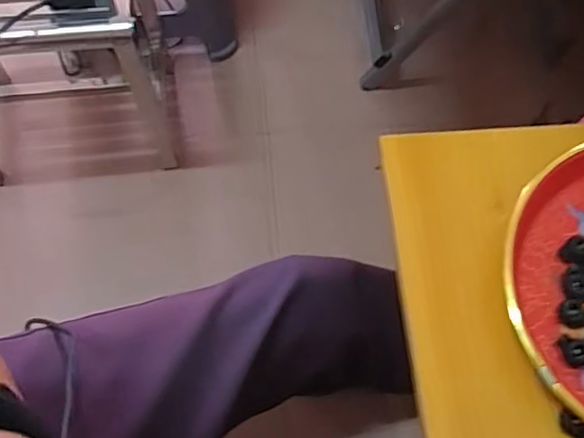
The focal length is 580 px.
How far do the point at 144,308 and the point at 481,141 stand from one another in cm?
33.4

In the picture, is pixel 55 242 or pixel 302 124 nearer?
pixel 55 242

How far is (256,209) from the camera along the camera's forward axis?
0.944 m

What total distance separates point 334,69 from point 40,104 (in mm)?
506

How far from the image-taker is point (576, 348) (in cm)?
35.3

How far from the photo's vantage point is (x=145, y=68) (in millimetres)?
1064

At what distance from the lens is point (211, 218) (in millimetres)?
941

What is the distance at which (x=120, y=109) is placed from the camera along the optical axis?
3.379 ft

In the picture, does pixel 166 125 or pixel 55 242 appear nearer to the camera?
pixel 55 242

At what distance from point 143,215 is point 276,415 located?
0.371m

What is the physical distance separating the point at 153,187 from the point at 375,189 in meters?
0.356

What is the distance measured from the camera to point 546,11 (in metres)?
0.970

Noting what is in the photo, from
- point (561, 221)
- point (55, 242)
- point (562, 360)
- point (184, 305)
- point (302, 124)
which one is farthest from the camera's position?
point (302, 124)

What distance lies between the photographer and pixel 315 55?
108.2 cm

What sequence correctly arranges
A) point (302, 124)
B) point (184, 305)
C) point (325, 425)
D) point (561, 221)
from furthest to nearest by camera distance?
1. point (302, 124)
2. point (325, 425)
3. point (184, 305)
4. point (561, 221)

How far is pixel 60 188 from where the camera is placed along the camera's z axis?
95.8 cm

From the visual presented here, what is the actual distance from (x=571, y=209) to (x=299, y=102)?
2.250 ft

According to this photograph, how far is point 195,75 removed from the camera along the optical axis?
1.060 metres

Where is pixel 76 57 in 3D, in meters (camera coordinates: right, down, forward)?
(-0.358, -0.267, 1.028)

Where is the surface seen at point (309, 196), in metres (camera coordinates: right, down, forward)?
(0.030, -0.036, 0.949)

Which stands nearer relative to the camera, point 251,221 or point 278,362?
point 278,362

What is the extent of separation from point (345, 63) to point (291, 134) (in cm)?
18.0

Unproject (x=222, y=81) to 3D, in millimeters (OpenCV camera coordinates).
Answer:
(-120, -239, 1058)
